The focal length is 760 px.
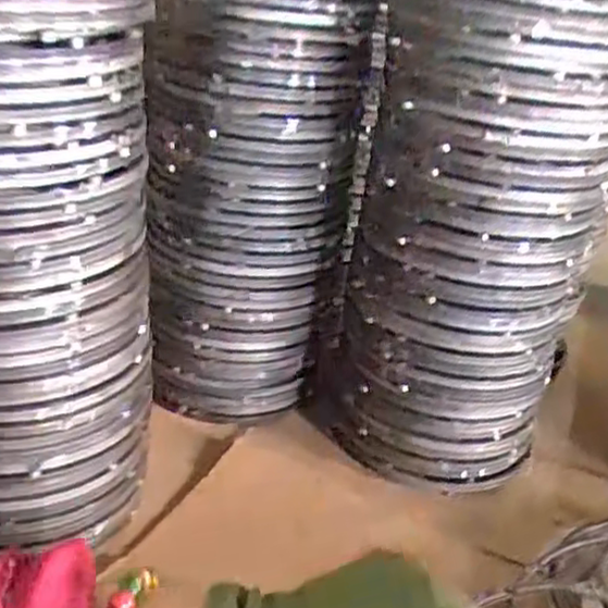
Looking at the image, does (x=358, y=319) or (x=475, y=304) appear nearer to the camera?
(x=475, y=304)

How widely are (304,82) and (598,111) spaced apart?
0.474 meters

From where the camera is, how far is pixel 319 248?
1478 mm

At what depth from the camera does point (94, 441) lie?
1123mm

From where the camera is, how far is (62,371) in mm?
1037

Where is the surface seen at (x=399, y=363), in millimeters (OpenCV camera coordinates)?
(169, 106, 1361)

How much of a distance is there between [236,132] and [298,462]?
660 millimetres

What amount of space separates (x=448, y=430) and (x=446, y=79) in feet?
2.001

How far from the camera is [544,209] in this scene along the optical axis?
45.96 inches

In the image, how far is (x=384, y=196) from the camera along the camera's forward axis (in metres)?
1.298

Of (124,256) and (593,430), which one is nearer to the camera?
(124,256)

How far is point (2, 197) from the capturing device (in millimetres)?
914

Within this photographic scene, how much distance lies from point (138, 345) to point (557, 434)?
966 millimetres

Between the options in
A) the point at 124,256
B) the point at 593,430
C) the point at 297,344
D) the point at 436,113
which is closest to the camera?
the point at 124,256

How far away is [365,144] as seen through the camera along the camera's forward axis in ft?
4.687

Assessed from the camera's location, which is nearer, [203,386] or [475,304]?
[475,304]

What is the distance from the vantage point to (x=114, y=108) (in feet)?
3.183

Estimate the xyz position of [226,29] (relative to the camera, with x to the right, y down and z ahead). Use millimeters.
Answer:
(-145, -515, 1415)

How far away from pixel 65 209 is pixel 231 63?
0.577 m

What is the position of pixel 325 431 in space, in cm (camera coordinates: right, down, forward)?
(4.3, 25.6, 154.4)

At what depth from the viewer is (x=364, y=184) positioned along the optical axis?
143.7 cm

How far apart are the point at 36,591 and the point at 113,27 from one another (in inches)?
31.12

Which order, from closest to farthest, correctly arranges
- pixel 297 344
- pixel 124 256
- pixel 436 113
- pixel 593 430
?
pixel 124 256 → pixel 436 113 → pixel 297 344 → pixel 593 430
